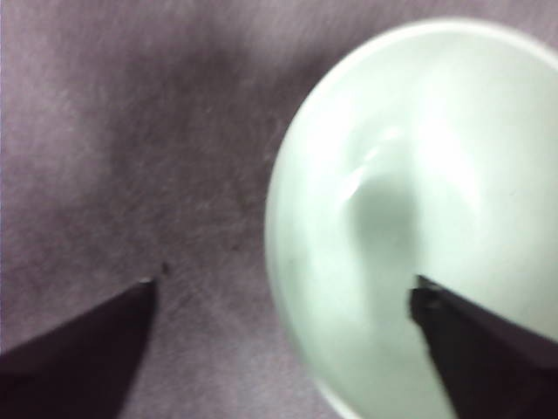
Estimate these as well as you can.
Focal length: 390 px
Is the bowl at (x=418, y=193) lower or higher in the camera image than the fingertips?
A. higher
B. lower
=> A
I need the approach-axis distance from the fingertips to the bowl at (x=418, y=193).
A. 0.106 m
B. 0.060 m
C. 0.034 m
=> B
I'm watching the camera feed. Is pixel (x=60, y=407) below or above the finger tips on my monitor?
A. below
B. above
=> A
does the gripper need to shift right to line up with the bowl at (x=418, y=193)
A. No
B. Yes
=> B
